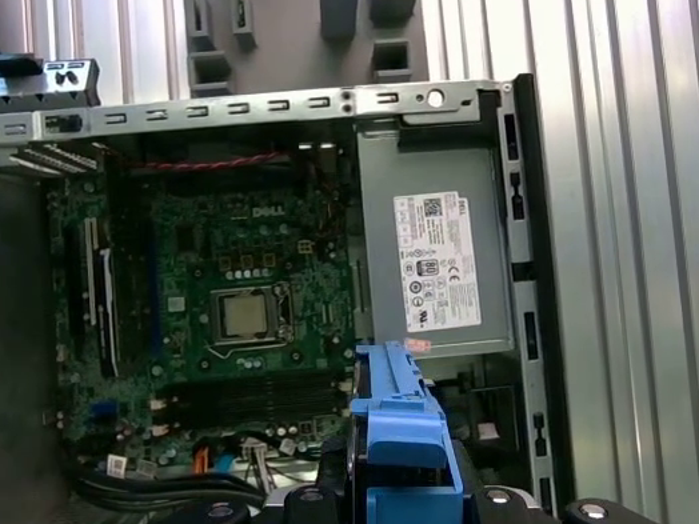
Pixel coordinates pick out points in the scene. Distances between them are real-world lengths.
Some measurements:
The distance from the spot at <212, 48> to the spot at <564, 198> is 333 mm.
Straight-line distance, the spot at <579, 246> to the spot at <444, 451>: 398 mm.
Taking depth into account, the spot at <344, 246> and the spot at <91, 399> are 240 mm apart.
Of the spot at <564, 198> and the spot at <444, 451>, the one in front from the camera's view is the spot at <444, 451>.
